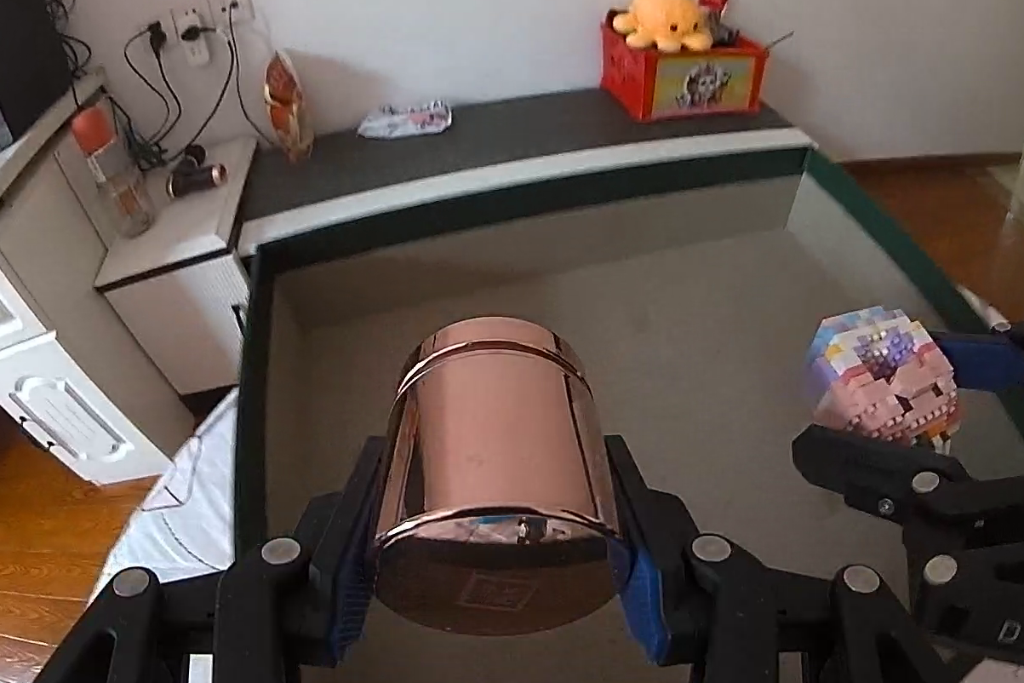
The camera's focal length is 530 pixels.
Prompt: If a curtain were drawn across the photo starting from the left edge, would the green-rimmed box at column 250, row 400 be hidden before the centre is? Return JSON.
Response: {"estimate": "yes"}

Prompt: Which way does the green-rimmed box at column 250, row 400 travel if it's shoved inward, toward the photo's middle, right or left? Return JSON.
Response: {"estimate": "right"}

